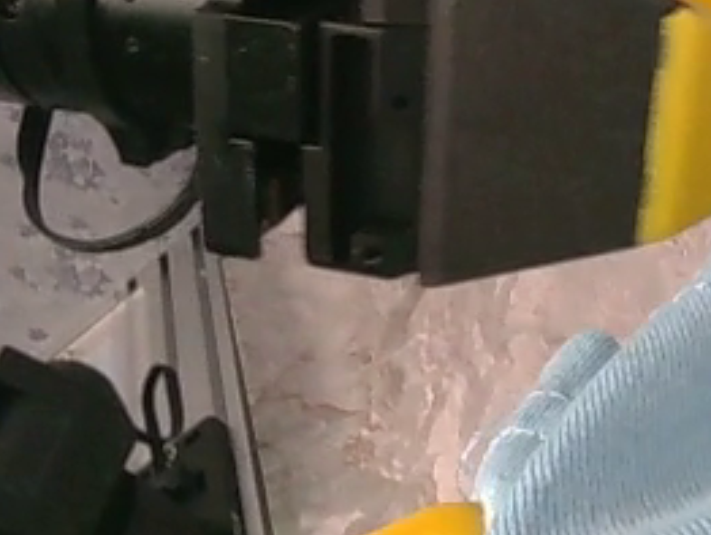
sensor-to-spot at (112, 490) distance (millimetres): 465
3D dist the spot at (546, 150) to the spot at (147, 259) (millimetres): 665
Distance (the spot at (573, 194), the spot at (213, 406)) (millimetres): 487
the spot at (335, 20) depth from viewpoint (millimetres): 160
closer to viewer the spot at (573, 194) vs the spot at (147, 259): spot at (573, 194)
